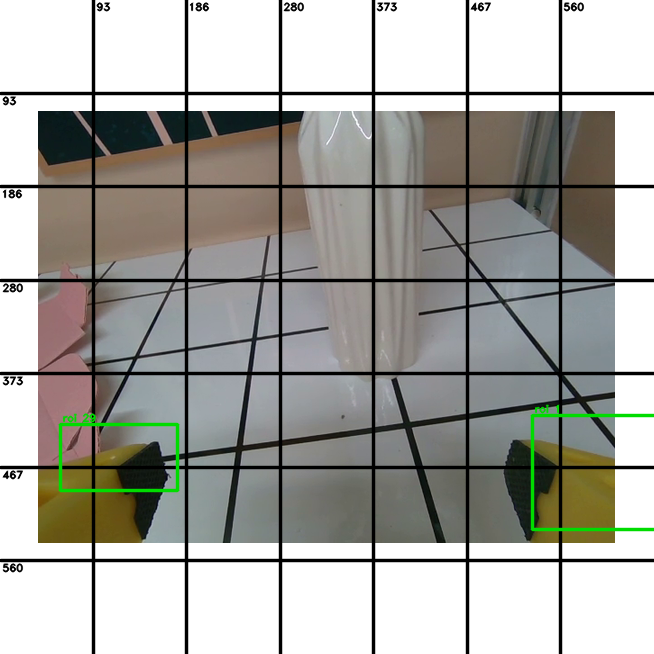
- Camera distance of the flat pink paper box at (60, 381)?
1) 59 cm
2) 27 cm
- 2
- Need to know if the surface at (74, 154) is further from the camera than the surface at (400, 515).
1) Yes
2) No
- 1
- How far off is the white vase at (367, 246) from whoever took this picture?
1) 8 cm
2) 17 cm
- 2
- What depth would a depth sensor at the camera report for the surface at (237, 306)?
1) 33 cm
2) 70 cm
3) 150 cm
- 1
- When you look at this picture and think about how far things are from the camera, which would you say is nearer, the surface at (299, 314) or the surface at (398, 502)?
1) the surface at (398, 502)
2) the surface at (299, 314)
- 1
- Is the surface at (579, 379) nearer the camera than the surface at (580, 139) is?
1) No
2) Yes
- 2
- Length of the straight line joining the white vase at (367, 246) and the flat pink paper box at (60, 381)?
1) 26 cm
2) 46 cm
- 1
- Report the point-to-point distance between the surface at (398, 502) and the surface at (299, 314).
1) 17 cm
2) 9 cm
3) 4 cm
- 1
